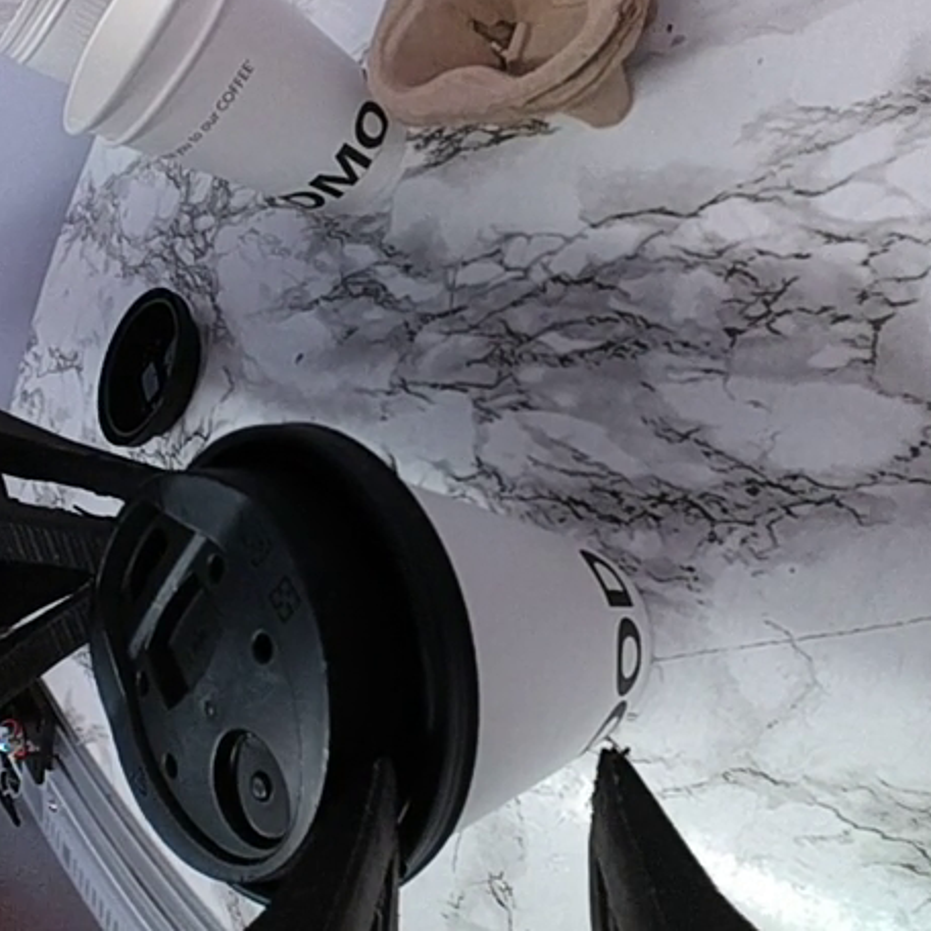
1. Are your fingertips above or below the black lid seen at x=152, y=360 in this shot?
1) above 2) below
2) below
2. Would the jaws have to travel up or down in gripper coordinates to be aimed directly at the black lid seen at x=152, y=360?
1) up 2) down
2) down
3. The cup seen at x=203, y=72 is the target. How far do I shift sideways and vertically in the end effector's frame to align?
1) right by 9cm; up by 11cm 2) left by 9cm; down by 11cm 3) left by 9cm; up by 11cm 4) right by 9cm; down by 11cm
3) left by 9cm; up by 11cm
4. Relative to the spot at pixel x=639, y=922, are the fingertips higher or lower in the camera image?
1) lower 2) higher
2) higher
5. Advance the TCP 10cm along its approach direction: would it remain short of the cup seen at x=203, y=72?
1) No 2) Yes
2) Yes
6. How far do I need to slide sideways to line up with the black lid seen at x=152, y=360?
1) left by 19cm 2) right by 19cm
1) left by 19cm
